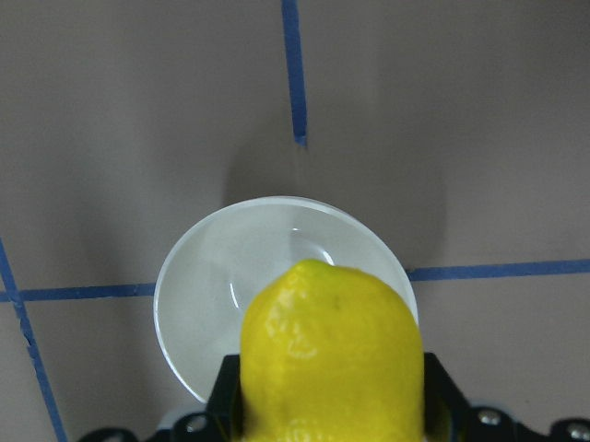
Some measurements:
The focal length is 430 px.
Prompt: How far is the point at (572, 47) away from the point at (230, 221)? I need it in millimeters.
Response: 228 mm

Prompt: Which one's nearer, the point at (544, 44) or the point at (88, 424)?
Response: the point at (544, 44)

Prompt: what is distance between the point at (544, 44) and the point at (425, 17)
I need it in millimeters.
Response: 72 mm

